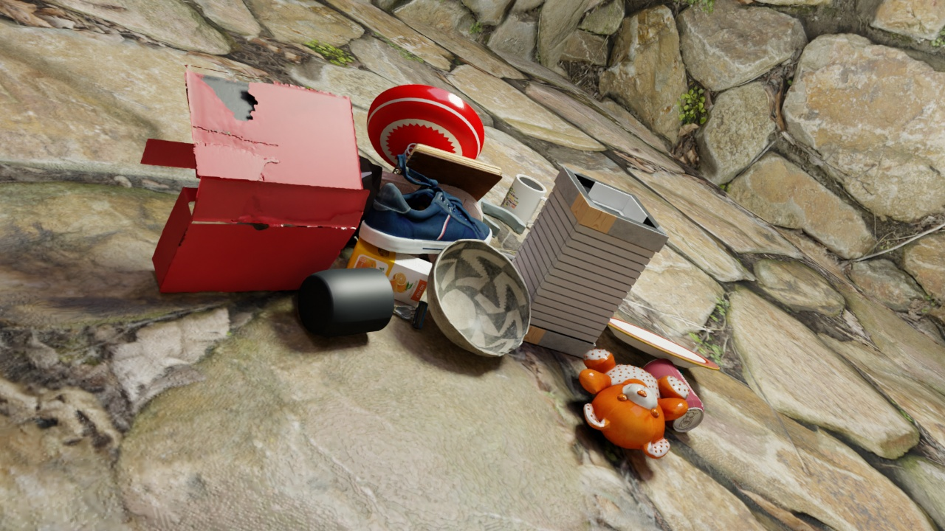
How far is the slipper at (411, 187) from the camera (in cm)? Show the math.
Edge pixels: (381, 177), (482, 210)
Real span across the line of sight ≈ 18.6 cm
Span in pixels = √((482 − 381)² + (210 − 177)²) = 106 px
Focal length ≈ 680 px
Depth = focal length × real span / span in pixels = 680 × 18.6 / 106 = 119.3 cm
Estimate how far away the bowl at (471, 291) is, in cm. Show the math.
Edge pixels: (477, 240), (478, 355)
Real span across the line of sight ≈ 16.8 cm
Span in pixels = √((478 − 477)² + (355 − 240)²) = 115 px
Depth = focal length × real span / span in pixels = 680 × 16.8 / 115 = 99.3 cm
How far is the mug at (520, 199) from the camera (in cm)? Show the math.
Edge pixels: (534, 178), (513, 213)
Real span across the line of sight ≈ 9.0 cm
Span in pixels = √((534 − 513)² + (213 − 178)²) = 41 px
Depth = focal length × real span / span in pixels = 680 × 9.0 / 41 = 149.3 cm
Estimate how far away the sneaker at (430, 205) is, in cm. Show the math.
Edge pixels: (398, 164), (491, 236)
Real span across the line of sight ≈ 18.6 cm
Span in pixels = √((491 − 398)² + (236 − 164)²) = 118 px
Depth = focal length × real span / span in pixels = 680 × 18.6 / 118 = 107.2 cm
